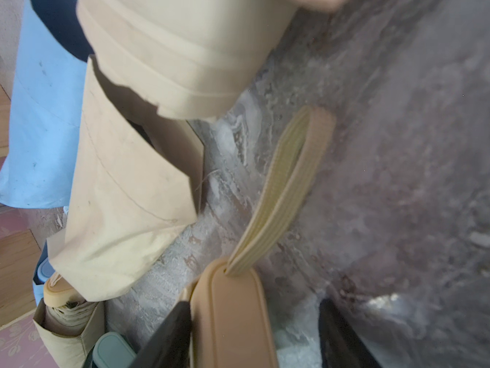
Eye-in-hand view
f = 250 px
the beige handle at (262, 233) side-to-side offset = Right 3 mm
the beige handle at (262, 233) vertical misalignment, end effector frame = Up 34 mm
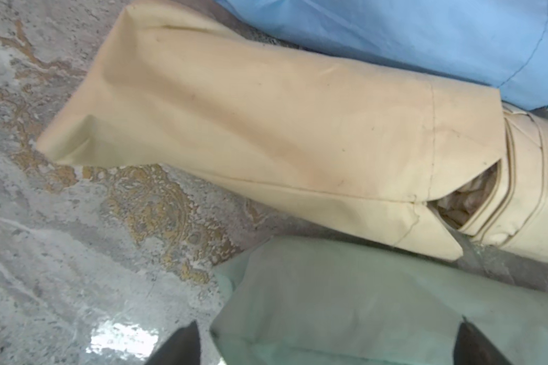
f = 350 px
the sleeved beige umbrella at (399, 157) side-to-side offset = Right 28 mm
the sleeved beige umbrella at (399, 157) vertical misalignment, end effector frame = Up 22 mm
